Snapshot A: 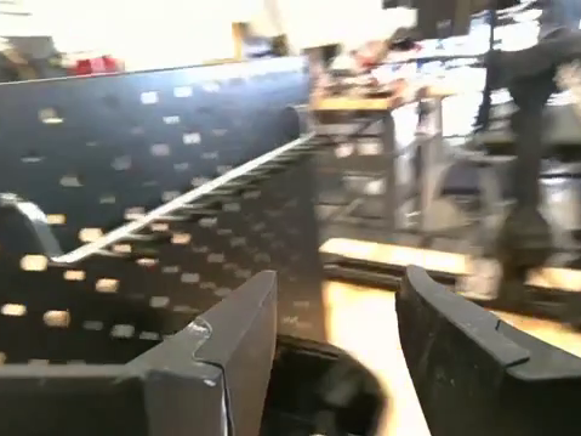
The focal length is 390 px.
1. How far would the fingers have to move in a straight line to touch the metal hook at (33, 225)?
4.4 in
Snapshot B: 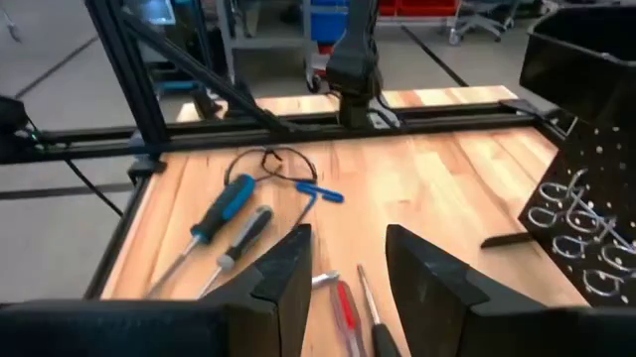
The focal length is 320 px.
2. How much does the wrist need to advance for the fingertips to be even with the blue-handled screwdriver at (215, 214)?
11.4 in
